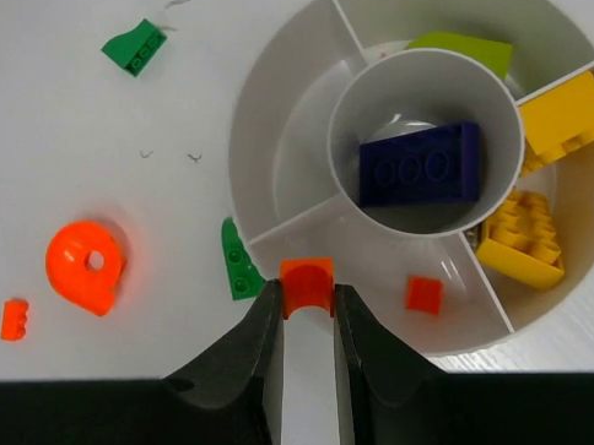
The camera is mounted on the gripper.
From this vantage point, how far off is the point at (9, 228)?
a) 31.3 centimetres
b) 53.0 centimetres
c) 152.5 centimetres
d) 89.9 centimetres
a) 31.3 centimetres
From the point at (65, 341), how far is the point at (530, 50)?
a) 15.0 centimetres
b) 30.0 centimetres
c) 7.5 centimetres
b) 30.0 centimetres
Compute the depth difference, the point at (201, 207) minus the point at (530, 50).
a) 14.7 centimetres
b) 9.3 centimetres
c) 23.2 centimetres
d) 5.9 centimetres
b) 9.3 centimetres
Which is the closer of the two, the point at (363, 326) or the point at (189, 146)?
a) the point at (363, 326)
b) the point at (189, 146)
a) the point at (363, 326)
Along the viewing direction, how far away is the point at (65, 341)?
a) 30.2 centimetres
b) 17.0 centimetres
a) 30.2 centimetres
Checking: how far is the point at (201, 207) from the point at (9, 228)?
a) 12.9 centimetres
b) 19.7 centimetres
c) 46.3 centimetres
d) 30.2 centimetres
a) 12.9 centimetres
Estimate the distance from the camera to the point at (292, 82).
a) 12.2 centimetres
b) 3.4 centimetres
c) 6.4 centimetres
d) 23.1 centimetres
d) 23.1 centimetres
